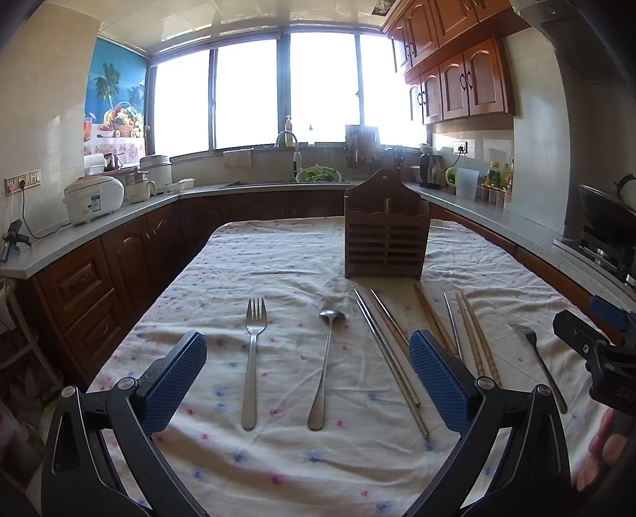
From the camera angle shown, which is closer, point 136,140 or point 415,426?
point 415,426

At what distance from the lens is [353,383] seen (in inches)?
8.45

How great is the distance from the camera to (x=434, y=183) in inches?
53.76

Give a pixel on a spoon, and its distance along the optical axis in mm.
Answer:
(324, 365), 236 mm

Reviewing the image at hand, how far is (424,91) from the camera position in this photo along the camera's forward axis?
131.5 centimetres

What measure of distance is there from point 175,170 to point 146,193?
67.9cm

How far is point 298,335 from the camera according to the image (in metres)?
0.285

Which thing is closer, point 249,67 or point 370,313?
point 370,313

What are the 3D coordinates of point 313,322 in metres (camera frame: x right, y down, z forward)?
(0.010, 0.079, 0.307)

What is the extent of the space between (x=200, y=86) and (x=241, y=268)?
219.8 centimetres

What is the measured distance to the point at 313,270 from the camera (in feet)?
1.459

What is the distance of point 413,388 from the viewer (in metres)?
0.200

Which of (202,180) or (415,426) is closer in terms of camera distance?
(415,426)

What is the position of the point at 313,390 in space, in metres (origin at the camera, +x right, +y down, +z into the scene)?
(0.007, 0.122, 0.209)

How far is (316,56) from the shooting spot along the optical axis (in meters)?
1.612

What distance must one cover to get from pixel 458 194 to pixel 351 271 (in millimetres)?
1000

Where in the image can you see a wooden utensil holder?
[384, 238]

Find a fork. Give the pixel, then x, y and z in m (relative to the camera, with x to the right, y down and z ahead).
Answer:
(252, 358), at (-0.058, 0.105, 0.247)

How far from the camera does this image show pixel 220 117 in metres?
1.833

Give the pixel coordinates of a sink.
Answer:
(286, 183)

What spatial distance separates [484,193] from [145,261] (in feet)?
5.892

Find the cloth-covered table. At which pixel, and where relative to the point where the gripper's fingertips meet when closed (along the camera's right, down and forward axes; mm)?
(286, 262), offset (-37, -32, 352)
